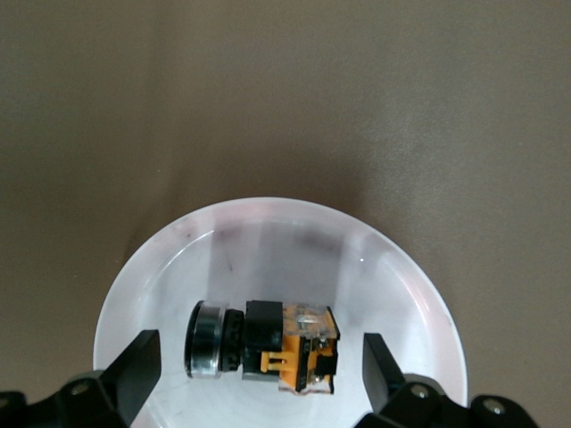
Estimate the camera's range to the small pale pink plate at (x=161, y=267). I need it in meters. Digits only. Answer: 0.181
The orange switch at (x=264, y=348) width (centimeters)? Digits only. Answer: 3.5
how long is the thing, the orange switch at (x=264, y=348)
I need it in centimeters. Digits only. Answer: 6.6
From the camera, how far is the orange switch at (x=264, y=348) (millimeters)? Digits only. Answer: 147
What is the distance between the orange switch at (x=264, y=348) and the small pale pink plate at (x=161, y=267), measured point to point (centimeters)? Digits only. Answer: 7.2
